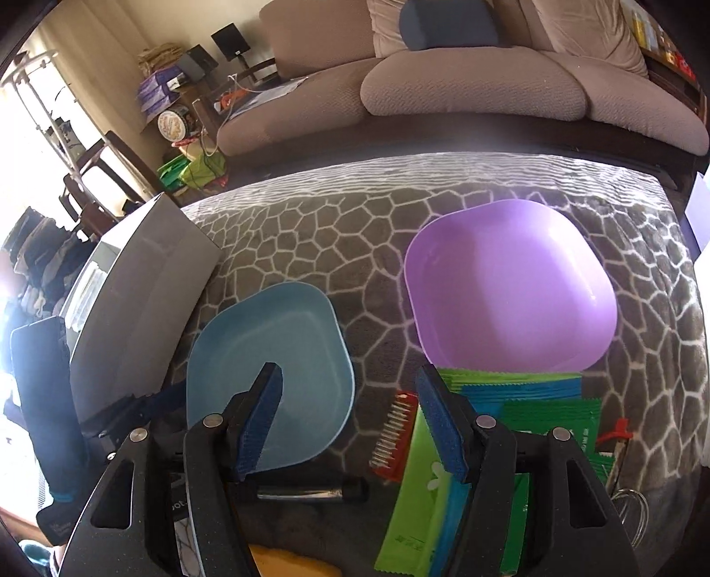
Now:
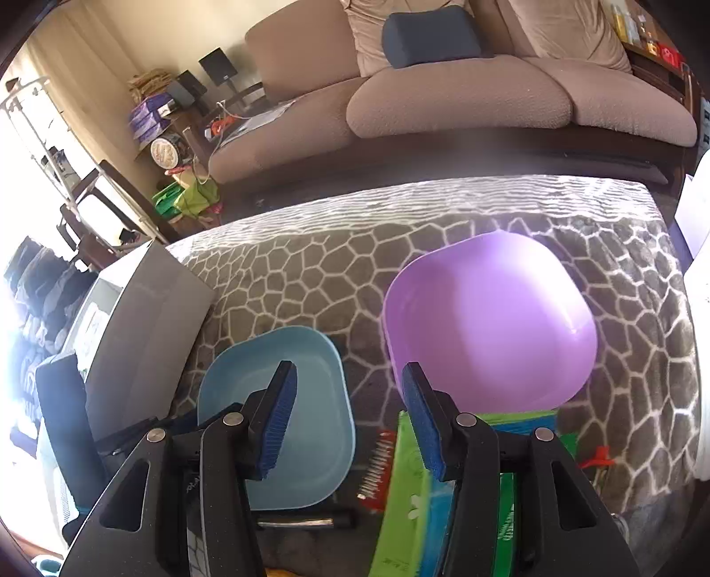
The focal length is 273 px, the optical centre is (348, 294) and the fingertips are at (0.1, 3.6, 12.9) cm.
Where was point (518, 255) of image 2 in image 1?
[540, 223]
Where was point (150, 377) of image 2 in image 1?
[146, 340]
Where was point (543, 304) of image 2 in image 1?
[564, 272]
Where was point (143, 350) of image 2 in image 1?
[139, 312]
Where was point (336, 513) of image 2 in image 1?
[346, 485]
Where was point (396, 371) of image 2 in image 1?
[418, 328]
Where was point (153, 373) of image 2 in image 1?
[150, 335]
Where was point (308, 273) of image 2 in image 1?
[321, 232]
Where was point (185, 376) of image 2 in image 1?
[185, 338]
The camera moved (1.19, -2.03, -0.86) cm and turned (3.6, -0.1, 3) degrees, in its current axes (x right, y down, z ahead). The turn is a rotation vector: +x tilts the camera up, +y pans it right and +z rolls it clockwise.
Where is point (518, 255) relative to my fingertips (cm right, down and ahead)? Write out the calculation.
In image 1: (540, 223)
Lens distortion: too large to triangulate
Estimated depth: about 16.6 cm
Right of the camera: about 12.1 cm
Down from the camera: about -2.7 cm
From the fingertips = (right, down, depth) - fingertips = (12.1, -2.7, 16.6) - (0.1, 3.6, 12.9) = (12.0, -6.3, 3.7) cm
Is that point where the fingertips would close? no
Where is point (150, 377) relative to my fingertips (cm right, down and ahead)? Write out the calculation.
In image 1: (146, 340)
Lens distortion: too large to triangulate
Estimated depth: about 20.4 cm
Right of the camera: about -19.2 cm
Down from the camera: about 8.1 cm
From the fingertips = (right, down, depth) - fingertips = (-19.2, 8.1, 20.4) - (0.1, 3.6, 12.9) = (-19.3, 4.5, 7.5) cm
Is that point where the fingertips would close? no
